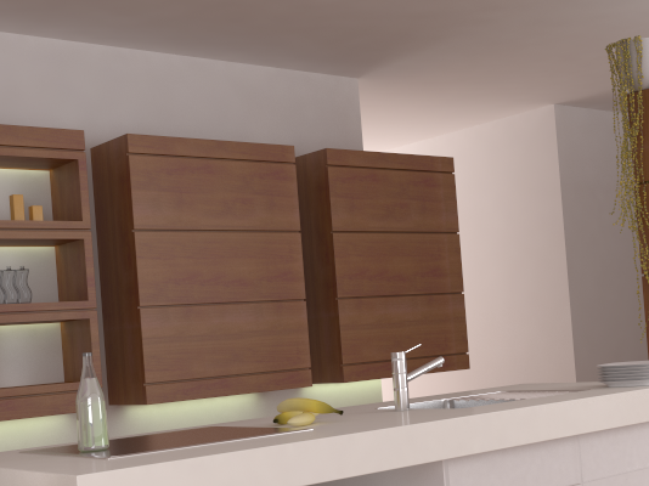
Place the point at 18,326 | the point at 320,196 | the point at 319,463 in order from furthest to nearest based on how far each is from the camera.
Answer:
the point at 320,196 → the point at 18,326 → the point at 319,463

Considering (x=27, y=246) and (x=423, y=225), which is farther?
(x=423, y=225)

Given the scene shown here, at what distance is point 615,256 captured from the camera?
24.5 ft

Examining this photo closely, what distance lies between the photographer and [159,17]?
4912 millimetres

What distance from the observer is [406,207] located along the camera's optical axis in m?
5.84

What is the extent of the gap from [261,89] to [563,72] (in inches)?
72.3

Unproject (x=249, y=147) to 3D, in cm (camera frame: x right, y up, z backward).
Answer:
(-35, 45, -527)

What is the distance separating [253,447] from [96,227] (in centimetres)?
299

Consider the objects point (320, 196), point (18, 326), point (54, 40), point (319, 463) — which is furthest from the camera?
point (320, 196)

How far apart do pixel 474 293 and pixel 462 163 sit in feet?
3.17

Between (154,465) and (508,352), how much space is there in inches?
223

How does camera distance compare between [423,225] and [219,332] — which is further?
[423,225]

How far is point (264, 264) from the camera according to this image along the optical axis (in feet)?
17.2

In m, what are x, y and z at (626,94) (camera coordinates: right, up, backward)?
(1.31, 0.65, -4.64)

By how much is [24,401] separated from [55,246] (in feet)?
2.58

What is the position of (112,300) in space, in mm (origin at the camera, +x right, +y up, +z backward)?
(-965, -268, -5030)

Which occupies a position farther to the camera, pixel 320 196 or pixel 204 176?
pixel 320 196

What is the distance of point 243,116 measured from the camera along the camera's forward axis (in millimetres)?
5725

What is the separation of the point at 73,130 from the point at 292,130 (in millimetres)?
1470

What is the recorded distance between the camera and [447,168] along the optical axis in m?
6.06

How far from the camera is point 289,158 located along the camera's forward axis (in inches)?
213

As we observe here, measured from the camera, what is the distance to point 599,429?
3021 mm

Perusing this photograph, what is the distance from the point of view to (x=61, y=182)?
4880mm
